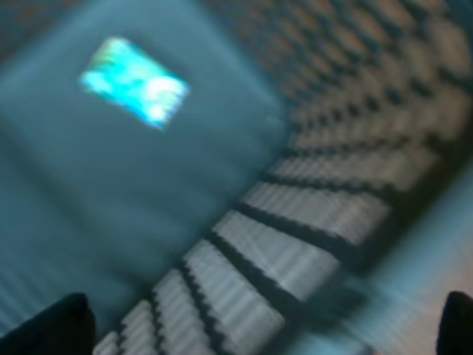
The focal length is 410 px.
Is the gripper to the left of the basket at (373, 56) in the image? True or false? True
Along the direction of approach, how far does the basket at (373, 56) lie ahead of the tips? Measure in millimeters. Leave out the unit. 193
